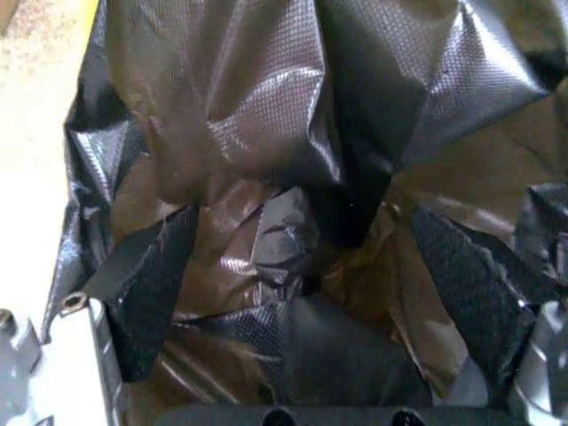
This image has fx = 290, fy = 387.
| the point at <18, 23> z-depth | 32 cm. |
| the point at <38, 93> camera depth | 32 cm. |
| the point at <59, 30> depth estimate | 34 cm. |
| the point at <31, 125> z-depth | 32 cm. |
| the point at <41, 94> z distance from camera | 32 cm. |
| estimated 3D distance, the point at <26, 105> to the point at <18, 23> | 7 cm. |
